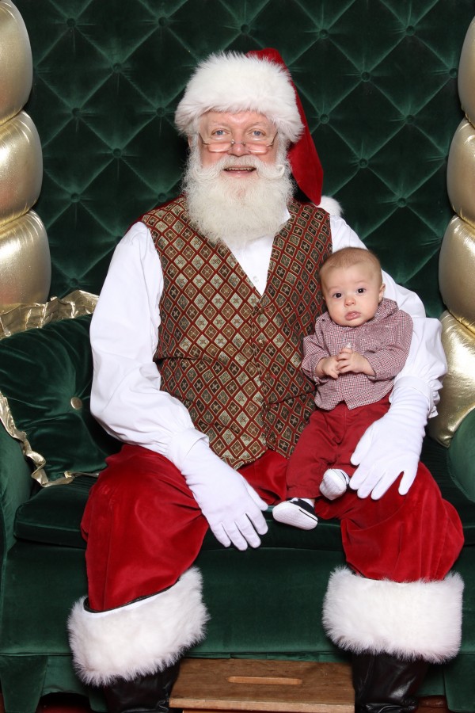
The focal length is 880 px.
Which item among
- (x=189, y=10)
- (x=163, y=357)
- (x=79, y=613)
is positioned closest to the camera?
(x=79, y=613)

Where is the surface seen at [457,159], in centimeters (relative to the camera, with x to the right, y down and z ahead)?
(68, -61, 273)

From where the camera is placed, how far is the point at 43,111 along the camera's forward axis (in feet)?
9.48

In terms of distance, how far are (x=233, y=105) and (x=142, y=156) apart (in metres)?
0.59

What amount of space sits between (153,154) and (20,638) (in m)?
1.58

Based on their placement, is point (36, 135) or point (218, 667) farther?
point (36, 135)

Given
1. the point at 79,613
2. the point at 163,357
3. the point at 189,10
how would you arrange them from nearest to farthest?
the point at 79,613, the point at 163,357, the point at 189,10

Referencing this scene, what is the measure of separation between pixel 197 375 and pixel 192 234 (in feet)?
1.27

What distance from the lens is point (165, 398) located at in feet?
7.13

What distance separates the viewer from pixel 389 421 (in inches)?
84.1

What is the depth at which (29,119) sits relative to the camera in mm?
2812

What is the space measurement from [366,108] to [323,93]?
0.50 ft

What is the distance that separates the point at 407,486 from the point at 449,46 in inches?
61.8

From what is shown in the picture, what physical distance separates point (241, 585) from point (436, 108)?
1.68 m

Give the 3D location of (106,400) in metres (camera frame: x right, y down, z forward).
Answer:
(-0.33, 0.11, 2.21)

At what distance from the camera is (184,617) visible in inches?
76.5

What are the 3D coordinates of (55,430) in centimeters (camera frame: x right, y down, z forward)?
(-50, 20, 241)

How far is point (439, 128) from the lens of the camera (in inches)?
113

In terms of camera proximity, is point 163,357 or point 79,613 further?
point 163,357

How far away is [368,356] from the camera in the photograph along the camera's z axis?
2.24 metres

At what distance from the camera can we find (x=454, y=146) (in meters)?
2.77

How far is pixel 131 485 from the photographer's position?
6.51 feet

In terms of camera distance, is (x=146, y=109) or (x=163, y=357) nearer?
(x=163, y=357)
